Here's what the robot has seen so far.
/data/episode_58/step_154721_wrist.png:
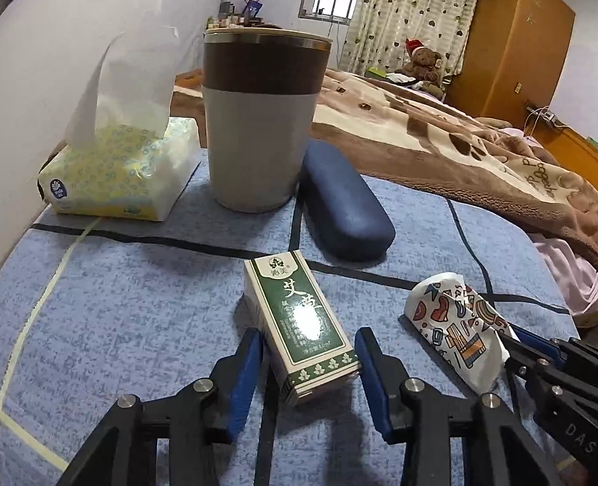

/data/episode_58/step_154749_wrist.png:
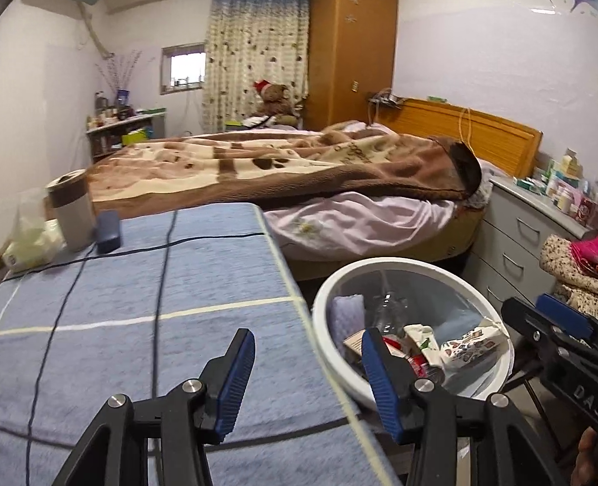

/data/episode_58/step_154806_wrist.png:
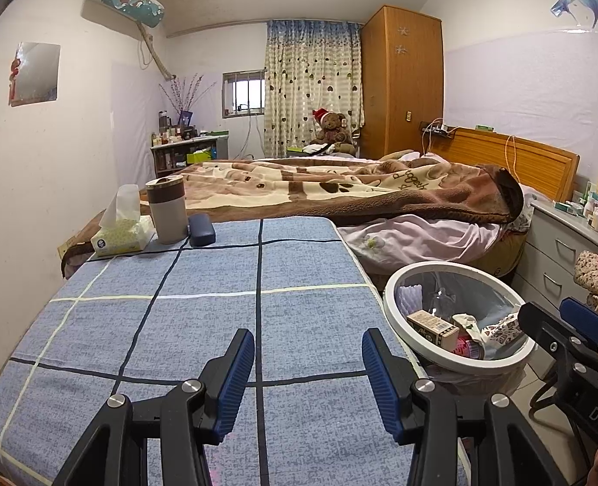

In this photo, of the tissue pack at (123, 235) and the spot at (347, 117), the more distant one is the spot at (347, 117).
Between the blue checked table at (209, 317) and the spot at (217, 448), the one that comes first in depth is the spot at (217, 448).
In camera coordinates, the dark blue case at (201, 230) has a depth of 20 in.
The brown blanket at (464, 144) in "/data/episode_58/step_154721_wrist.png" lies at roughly 25 in from the camera.
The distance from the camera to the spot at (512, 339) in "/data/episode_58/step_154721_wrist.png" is 4 in.
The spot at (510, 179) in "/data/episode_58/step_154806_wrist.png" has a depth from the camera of 27 in.
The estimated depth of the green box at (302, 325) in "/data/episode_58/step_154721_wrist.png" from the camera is 4 in.
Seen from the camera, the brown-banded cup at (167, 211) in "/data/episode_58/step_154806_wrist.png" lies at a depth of 20 in.
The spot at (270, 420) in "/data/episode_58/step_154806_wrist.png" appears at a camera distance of 7 in.
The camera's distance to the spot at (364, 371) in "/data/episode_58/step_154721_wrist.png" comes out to 4 in.
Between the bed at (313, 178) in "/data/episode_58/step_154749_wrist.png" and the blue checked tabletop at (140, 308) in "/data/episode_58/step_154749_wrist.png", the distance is 21 in.
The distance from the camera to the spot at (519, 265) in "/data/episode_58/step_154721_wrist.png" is 8 in.
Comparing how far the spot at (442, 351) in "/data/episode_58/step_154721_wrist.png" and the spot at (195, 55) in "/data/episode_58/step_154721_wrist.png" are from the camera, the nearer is the spot at (442, 351) in "/data/episode_58/step_154721_wrist.png".
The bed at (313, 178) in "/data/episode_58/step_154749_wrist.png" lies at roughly 27 in from the camera.
